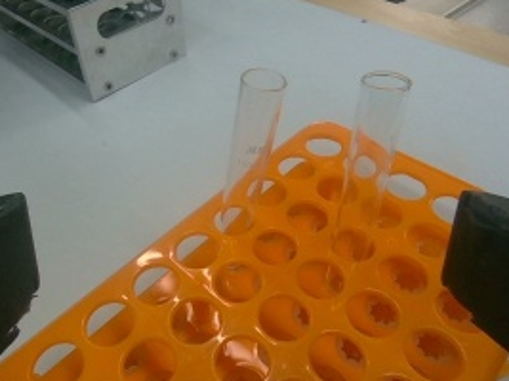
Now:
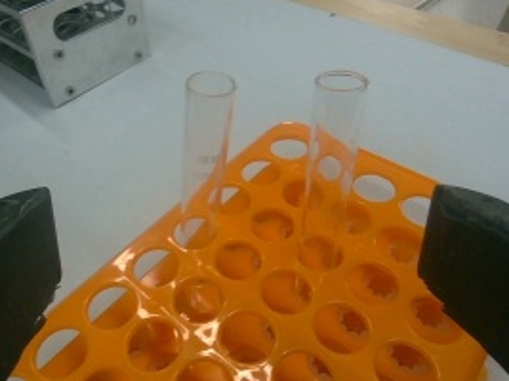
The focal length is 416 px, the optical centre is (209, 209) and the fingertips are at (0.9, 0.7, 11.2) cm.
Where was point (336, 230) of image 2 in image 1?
[369, 224]
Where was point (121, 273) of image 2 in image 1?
[162, 255]
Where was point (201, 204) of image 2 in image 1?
[241, 194]
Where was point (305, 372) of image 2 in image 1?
[334, 356]
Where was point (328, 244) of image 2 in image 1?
[361, 237]
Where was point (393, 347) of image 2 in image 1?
[419, 338]
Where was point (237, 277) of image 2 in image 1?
[273, 262]
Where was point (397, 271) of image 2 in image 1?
[427, 264]
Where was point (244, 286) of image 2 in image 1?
[281, 271]
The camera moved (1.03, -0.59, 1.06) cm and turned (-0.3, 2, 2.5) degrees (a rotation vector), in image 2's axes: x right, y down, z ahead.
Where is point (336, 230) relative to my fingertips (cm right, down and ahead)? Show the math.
Same point in image 1: (369, 224)
Lens distortion: small
With the camera's turn undone = (369, 224) rotated by (0.3, -2, -2.5) degrees = (353, 215)
Disparity in x = 353 - 336 = 17 px
Pixels from centre = 353 - 209 = 144 px
Depth = (focal length * move right - pixels from centre * move ahead) / disparity = (416 * 1.03 - 144 * 1.06) / 17 = (428.48 - 152.64) / 17 = 275.84 / 17 = 16.2 cm
Right of the camera = (x - centre x) * depth / focal length = (336 - 209) * 16.2 / 416 = 4.9 cm
Down from the camera = (y - centre y) * depth / focal length = (230 - 209) * 16.2 / 416 = 0.8 cm
Offset = (right, down, depth) - fingertips = (4.9, 0.8, 16.2) - (0.9, 0.7, 11.2) = (4.0, 0.1, 5.0) cm
Would the fingertips close on that exact spot? no
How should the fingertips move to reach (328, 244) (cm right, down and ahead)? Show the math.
Same point in image 1: (361, 237)
Lens distortion: small
With the camera's turn undone = (361, 237) rotated by (0.3, -2, -2.5) degrees = (346, 228)
Disparity in x = 346 - 328 = 18 px
Pixels from centre = 346 - 209 = 137 px
Depth = (focal length * move right - pixels from centre * move ahead) / disparity = (416 * 1.03 - 137 * 1.06) / 18 = (428.48 - 145.22) / 18 = 283.26 / 18 = 15.7 cm
Right of the camera = (x - centre x) * depth / focal length = (328 - 209) * 15.7 / 416 = 4.5 cm
Down from the camera = (y - centre y) * depth / focal length = (244 - 209) * 15.7 / 416 = 1.3 cm
Offset = (right, down, depth) - fingertips = (4.5, 1.3, 15.7) - (0.9, 0.7, 11.2) = (3.6, 0.6, 4.5) cm
Would the fingertips close on that exact spot? no
